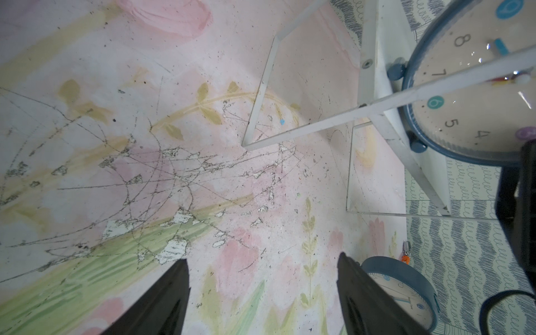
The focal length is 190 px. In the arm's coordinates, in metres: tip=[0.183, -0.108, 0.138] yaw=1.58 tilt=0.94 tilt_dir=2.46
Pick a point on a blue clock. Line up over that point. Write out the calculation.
Blue clock: at (401, 280)
Going straight down, the gripper lands at: (182, 237)
Gap right in the image ≈ 0.327 m
Gap up in the image ≈ -0.088 m
Image right, in the arm's axes = (cos(yaw), sin(yaw)) = (cos(1.58), sin(1.58)) = (-0.009, 1.000)
Image up, in the arm's axes = (-sin(yaw), cos(yaw)) = (-1.000, -0.009)
Move = gap right · image right + gap up · image up = 0.327 · (-0.009, 1.000) + (-0.088) · (-1.000, -0.009) = (0.085, 0.328) m
New position = tip + move = (0.183, -0.108) + (0.085, 0.328) = (0.268, 0.220) m
Distance to move = √(0.085² + 0.328²) = 0.339 m
Lined up to begin with (within 0.02 m)? 0.339 ≥ 0.02, so no
